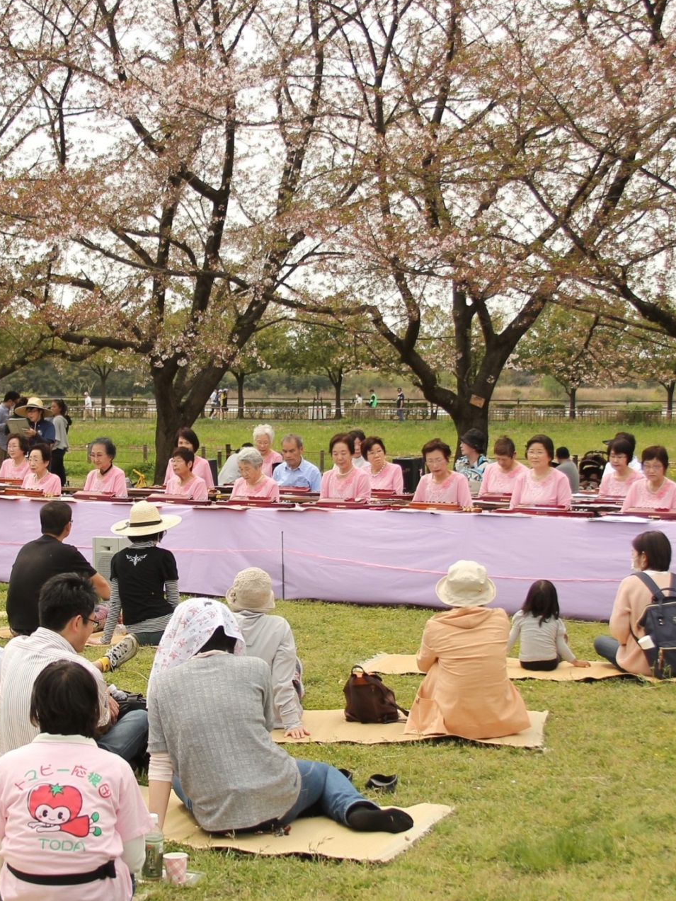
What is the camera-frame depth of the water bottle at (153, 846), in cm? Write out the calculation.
Edges: (156, 814), (150, 879)
Physical size across the view ~ 25.8 cm
Size in the image = sqrt((156 - 150)**2 + (879 - 814)**2) = 65 px
Focal length ~ 1240 px
Distance from the camera = focal length * physical size / size in the image = 1240 * 25.8 / 65 = 492.2 cm
